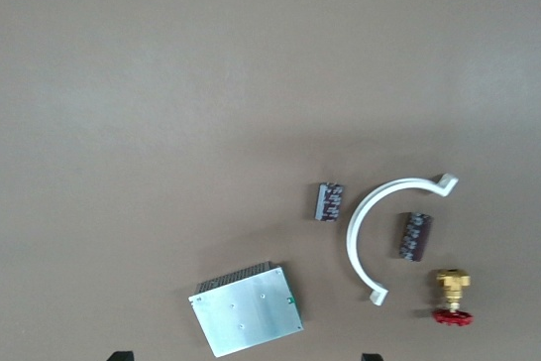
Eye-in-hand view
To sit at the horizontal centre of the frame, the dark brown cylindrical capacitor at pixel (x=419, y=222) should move left.
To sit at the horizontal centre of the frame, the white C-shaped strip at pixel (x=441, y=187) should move left.
